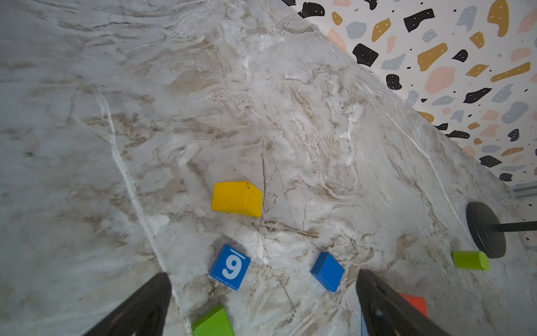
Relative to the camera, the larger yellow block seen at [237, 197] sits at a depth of 196 mm.
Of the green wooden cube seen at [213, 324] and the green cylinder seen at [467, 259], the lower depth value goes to the green wooden cube.
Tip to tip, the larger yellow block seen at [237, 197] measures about 56 mm.
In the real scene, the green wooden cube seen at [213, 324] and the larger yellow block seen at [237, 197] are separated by 106 mm, point to point.
